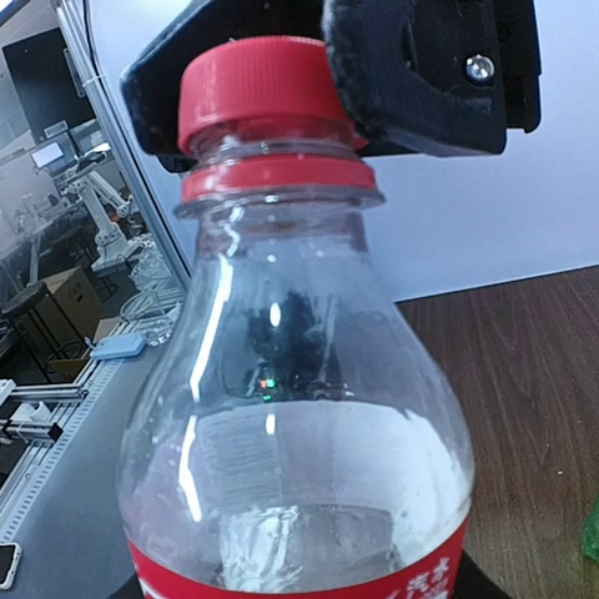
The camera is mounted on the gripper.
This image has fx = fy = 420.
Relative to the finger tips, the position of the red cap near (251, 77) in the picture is higher.
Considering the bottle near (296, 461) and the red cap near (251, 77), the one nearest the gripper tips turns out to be the bottle.
